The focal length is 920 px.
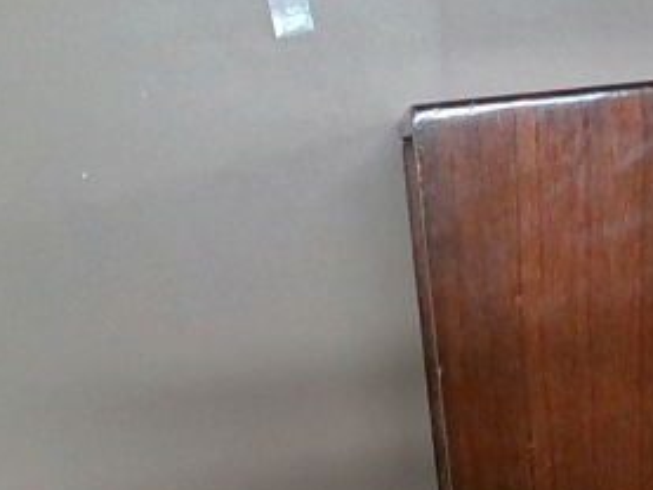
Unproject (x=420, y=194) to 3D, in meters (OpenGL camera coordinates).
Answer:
(0.040, 0.021, -0.384)

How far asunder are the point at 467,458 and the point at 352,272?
223mm

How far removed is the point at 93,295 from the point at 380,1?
26.3cm

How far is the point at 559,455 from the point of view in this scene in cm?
39.1

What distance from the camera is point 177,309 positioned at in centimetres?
60.5

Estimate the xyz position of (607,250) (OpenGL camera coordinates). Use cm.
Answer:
(12.0, -0.3, -38.1)

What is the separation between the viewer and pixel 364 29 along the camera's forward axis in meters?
0.58

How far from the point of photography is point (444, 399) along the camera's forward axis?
39.2 centimetres

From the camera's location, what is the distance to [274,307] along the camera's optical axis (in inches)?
23.72

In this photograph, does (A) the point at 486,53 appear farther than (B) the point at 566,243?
Yes

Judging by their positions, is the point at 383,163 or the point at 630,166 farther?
the point at 383,163

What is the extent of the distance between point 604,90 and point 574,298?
88 millimetres

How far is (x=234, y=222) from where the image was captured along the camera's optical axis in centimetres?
59.8

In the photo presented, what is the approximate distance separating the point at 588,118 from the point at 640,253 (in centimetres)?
6.1

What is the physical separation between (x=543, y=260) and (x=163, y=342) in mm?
305

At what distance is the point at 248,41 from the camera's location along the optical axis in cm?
58.7

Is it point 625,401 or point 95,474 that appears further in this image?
point 95,474

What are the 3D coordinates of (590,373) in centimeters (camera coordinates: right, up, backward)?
(11.5, -5.6, -38.7)

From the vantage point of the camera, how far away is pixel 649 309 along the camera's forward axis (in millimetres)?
383

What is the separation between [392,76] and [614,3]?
148 millimetres

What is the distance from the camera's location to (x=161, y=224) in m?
0.60
